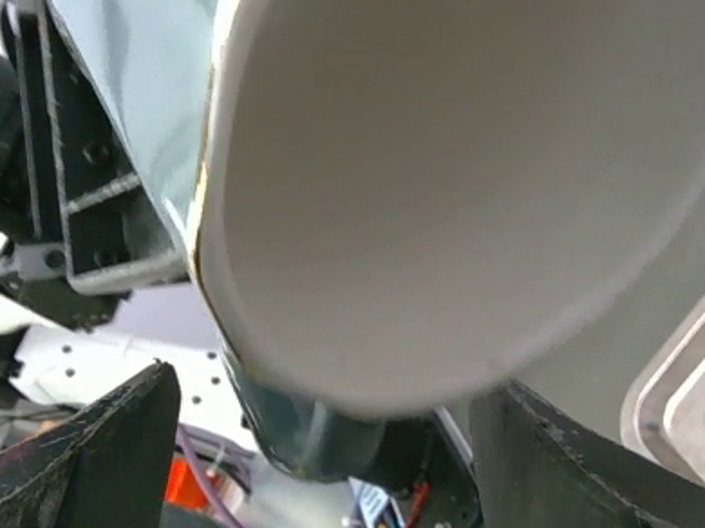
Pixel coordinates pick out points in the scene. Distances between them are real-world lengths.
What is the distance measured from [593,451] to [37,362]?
49.3 cm

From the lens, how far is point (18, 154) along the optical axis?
0.869ft

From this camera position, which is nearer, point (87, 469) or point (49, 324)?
point (87, 469)

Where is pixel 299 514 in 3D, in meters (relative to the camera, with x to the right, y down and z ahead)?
(-0.056, 0.261, 0.729)

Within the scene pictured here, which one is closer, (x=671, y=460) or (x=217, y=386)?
(x=671, y=460)

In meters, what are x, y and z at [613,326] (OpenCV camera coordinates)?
(0.170, 0.041, 0.461)

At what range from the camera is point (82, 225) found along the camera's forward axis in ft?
0.646

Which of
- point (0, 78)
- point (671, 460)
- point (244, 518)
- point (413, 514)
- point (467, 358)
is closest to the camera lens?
point (467, 358)

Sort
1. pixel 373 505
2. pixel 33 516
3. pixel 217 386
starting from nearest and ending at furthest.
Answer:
pixel 33 516
pixel 217 386
pixel 373 505

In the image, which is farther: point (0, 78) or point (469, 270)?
point (0, 78)

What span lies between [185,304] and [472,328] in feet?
2.460

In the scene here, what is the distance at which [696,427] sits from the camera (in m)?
0.374

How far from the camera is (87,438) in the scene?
9.8 cm

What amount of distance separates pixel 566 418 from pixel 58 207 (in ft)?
0.551

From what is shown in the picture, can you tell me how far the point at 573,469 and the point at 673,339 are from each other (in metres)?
0.350

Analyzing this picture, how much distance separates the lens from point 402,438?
21.37 inches

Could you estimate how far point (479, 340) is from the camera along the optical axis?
10.4 centimetres

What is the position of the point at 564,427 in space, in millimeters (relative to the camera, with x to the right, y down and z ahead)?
(32, 25, 106)

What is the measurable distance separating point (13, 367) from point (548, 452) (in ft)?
1.642

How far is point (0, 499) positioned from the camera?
0.077 meters

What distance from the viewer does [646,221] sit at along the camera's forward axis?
10.6cm

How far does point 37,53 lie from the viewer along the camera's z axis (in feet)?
0.725

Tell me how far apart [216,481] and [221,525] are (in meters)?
0.065
